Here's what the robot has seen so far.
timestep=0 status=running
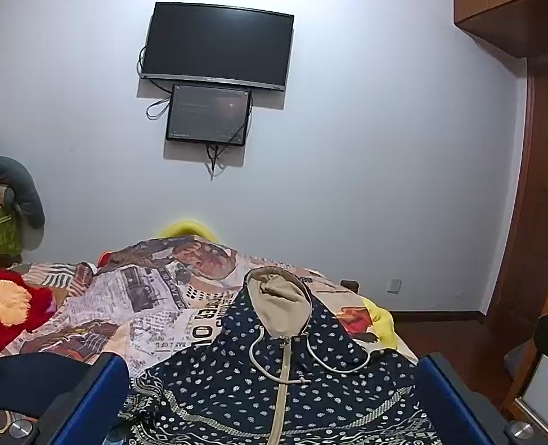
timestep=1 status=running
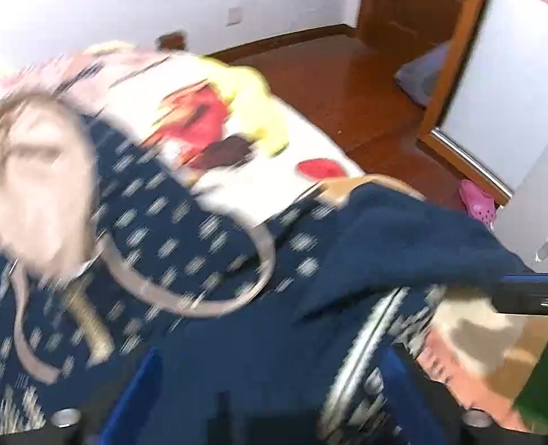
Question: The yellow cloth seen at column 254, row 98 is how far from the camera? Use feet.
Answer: 1.5

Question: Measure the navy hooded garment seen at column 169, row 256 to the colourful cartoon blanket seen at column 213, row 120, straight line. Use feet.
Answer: 0.7

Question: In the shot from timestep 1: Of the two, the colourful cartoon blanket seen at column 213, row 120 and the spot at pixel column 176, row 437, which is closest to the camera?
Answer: spot at pixel column 176, row 437

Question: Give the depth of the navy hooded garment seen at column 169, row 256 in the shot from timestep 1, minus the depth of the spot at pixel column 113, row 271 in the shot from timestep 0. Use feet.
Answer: -2.1

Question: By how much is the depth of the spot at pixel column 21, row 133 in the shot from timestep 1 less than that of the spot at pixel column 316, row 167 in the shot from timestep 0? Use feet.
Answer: 5.1

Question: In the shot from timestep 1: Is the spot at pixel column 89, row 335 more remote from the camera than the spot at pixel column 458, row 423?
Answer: Yes

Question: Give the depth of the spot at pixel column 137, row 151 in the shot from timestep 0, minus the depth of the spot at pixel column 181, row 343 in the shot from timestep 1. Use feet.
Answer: 4.8

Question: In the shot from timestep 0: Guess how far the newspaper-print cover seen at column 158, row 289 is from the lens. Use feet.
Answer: 2.8

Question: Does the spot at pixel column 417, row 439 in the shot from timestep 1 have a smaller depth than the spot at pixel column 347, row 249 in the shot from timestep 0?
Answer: Yes

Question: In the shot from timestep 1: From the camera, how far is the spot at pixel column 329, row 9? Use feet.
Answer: 6.0

